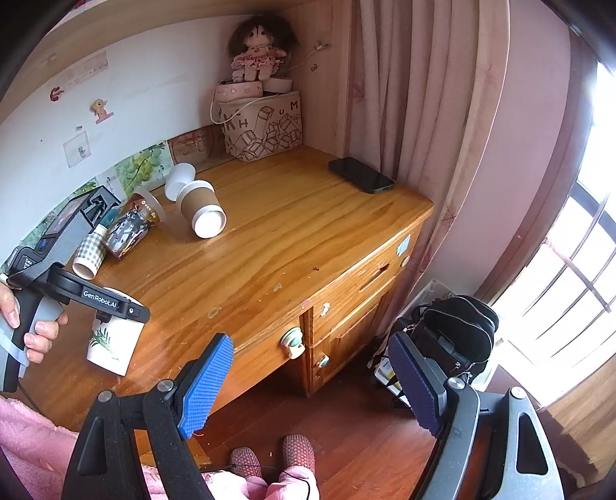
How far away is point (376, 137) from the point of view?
0.45 metres

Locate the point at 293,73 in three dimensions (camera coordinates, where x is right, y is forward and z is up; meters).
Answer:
(-0.050, 0.471, 0.536)

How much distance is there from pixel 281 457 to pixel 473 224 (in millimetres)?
1002

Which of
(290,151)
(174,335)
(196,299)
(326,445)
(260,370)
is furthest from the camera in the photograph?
(326,445)

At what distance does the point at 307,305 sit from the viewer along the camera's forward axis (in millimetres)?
285

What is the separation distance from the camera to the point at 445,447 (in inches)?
1.76

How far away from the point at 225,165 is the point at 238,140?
7.4cm

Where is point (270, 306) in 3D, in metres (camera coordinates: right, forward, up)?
(-0.049, 0.272, -0.039)

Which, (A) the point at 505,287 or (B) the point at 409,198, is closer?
(B) the point at 409,198

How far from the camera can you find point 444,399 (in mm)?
65

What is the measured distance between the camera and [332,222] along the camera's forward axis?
37.6 centimetres

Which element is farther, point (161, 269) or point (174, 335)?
point (161, 269)

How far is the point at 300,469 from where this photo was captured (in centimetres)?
58.4

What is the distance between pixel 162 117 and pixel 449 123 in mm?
661

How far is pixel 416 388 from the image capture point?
80mm

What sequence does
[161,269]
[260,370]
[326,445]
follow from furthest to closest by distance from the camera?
1. [326,445]
2. [260,370]
3. [161,269]

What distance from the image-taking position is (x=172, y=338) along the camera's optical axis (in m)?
0.24

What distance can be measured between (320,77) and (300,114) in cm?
12.9

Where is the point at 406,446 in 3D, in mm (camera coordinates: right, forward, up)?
(382, 711, -704)

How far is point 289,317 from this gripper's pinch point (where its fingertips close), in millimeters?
147

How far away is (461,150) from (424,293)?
452mm

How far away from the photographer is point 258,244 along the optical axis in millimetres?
341

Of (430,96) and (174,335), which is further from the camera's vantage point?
(430,96)

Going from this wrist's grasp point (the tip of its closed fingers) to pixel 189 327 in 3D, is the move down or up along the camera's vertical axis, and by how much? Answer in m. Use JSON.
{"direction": "down", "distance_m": 0.028}

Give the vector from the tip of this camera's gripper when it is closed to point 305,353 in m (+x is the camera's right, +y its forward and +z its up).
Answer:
(-0.014, 0.338, -0.129)

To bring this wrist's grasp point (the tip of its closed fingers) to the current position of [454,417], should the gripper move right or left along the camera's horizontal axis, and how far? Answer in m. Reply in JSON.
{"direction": "right", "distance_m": 0.044}

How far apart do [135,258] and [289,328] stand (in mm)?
291
